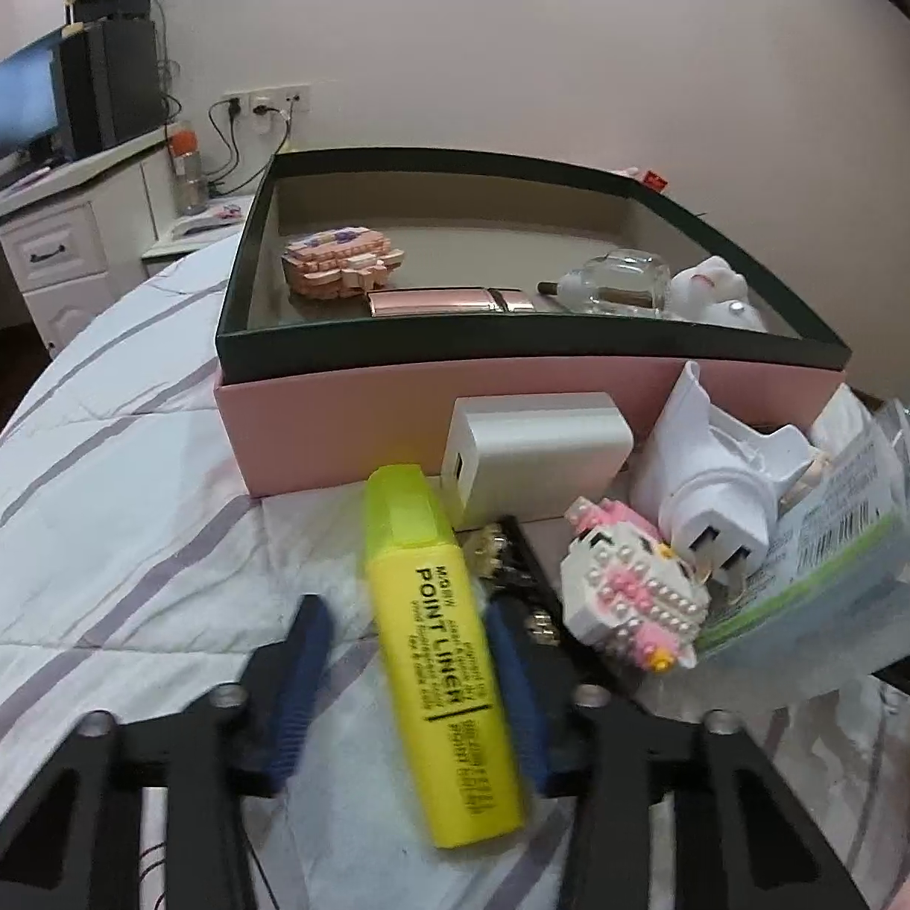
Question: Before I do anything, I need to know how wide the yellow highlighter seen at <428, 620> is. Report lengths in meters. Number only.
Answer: 0.024

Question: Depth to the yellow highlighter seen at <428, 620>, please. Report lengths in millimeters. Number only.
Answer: 105

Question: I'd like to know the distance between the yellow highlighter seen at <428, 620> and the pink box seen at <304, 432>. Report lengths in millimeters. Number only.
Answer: 60

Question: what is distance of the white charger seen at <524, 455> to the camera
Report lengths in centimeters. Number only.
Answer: 11.4

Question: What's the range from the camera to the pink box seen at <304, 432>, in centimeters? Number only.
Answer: 12.3

